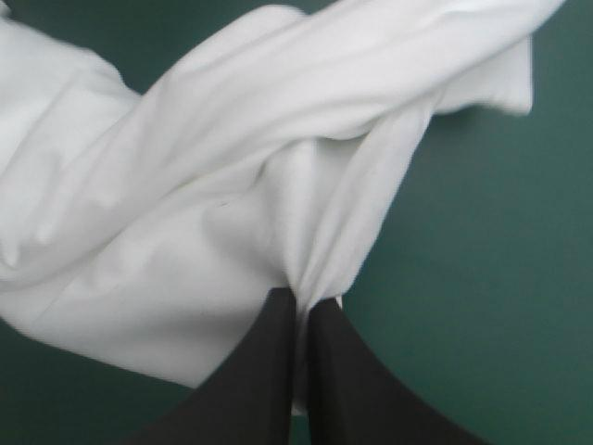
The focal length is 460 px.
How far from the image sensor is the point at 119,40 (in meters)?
0.268

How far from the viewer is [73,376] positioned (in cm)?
29.0

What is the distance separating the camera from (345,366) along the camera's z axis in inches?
3.20

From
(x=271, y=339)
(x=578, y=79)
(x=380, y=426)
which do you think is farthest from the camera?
(x=578, y=79)

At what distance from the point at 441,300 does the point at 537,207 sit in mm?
77

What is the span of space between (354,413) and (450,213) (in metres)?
0.218

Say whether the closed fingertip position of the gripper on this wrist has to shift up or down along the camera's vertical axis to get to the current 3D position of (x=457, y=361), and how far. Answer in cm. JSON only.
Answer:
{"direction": "down", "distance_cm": 6.4}

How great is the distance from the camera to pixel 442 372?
0.910 feet

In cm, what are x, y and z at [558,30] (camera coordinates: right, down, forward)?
(14.2, -9.2, 24.9)

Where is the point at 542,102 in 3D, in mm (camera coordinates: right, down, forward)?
(137, -55, 256)

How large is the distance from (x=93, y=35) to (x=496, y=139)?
24.0 cm

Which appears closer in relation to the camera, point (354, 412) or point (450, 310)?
point (354, 412)

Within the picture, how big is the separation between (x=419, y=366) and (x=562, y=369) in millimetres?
83

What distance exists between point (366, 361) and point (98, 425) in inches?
10.75

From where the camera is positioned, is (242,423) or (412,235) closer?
(242,423)

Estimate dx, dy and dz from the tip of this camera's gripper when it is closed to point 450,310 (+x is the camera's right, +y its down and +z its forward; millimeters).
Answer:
(91, 33, 151)

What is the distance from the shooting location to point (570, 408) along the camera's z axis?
10.77 inches

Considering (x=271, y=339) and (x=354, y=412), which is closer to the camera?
(x=354, y=412)

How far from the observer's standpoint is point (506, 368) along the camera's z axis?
10.81 inches

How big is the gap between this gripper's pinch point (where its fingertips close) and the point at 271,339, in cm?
3.3

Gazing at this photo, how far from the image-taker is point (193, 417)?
0.065m

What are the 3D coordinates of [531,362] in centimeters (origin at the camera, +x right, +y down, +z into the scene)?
(13.9, 9.5, 27.3)

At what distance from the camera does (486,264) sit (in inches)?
10.61

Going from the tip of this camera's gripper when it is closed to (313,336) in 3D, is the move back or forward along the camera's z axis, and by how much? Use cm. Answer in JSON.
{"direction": "back", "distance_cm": 2.7}

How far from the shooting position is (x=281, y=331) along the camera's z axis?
0.094 m

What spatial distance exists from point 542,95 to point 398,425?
244 mm

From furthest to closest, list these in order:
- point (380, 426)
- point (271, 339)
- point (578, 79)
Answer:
point (578, 79) → point (271, 339) → point (380, 426)
